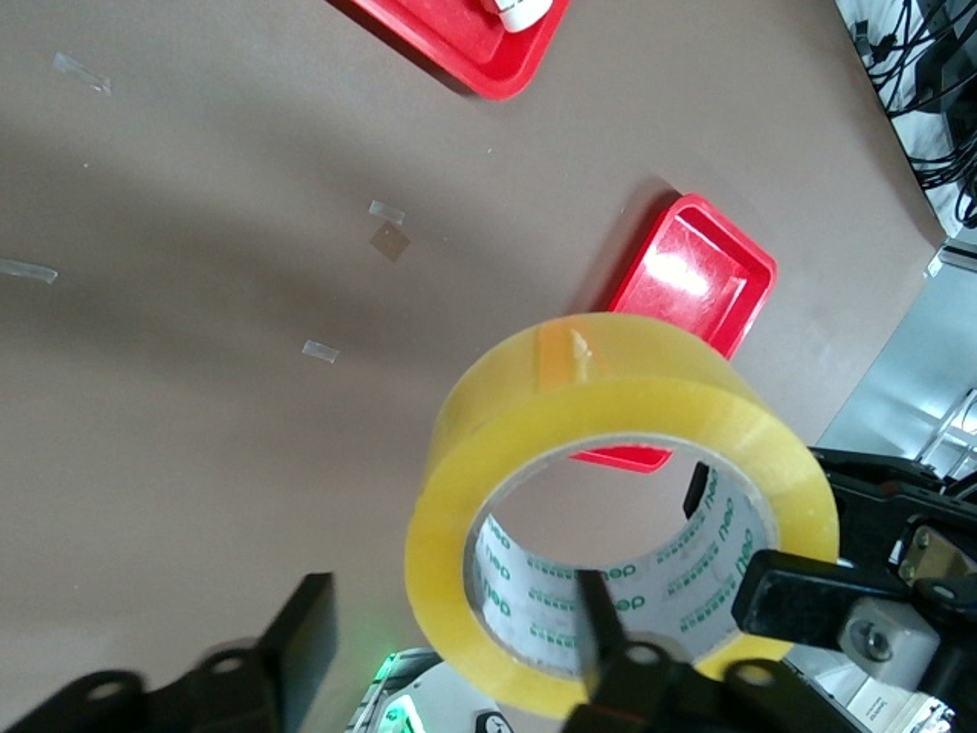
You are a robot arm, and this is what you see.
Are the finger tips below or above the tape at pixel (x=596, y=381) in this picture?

In the picture, the finger tips are below the tape at pixel (x=596, y=381).

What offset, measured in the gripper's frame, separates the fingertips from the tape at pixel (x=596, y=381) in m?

Move 0.039 metres to the right, 0.059 metres up and 0.009 metres forward.

